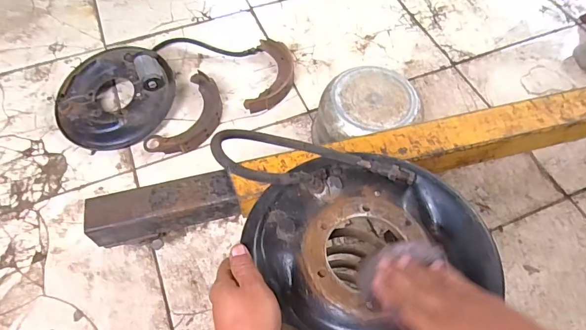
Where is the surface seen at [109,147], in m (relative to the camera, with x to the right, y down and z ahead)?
(-0.394, -0.038, 0.856)

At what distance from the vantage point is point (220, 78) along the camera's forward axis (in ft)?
3.20

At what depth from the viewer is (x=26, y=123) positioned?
897 millimetres

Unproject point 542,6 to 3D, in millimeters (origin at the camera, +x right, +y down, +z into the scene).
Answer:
(682, -433, 1088)

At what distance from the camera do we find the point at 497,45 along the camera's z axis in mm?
1021

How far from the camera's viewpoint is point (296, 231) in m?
0.45

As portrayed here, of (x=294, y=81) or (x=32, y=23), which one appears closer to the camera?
(x=294, y=81)

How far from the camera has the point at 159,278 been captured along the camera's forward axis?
2.372 ft

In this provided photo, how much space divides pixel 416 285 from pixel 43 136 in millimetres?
850

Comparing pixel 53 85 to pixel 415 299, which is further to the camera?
pixel 53 85

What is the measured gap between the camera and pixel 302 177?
43.2cm

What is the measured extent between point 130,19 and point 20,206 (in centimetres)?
55.4

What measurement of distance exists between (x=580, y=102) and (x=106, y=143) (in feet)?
3.07

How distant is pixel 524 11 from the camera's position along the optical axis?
3.553 ft

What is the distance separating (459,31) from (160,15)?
31.43 inches

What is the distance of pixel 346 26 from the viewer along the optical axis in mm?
1062

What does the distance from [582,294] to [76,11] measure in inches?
52.31

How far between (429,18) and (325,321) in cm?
93.2

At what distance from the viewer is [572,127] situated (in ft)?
2.29

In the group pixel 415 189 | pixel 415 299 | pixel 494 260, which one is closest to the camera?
pixel 415 299

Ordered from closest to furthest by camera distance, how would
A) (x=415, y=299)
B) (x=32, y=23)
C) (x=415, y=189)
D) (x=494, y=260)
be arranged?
(x=415, y=299)
(x=494, y=260)
(x=415, y=189)
(x=32, y=23)

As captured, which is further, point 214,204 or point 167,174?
point 167,174

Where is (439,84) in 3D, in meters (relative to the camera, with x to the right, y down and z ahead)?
(0.353, -0.195, 0.958)
